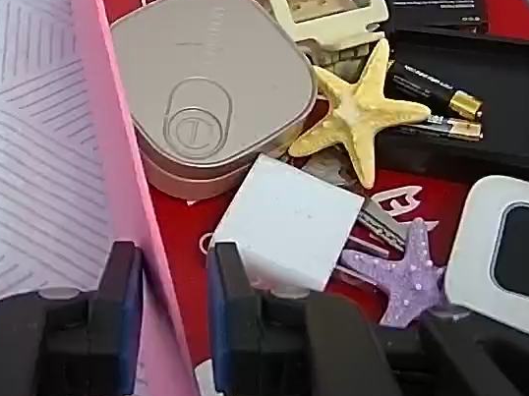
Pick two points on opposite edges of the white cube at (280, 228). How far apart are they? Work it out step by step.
Real span ≈ 4.1 cm
Opposite edges: (229, 204), (339, 255)
Span in pixels = √((339 - 229)² + (255 - 204)²) = 121 px
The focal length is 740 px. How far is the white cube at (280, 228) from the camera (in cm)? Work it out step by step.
Distance from the camera = focal length · real span / span in pixels = 740 · 4.1 / 121 = 25.1 cm
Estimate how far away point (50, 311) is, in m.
0.100
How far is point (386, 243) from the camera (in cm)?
25.3
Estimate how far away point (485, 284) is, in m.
0.220
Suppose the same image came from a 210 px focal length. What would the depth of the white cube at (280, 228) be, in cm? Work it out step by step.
Distance from the camera = focal length · real span / span in pixels = 210 · 4.1 / 121 = 7.1 cm
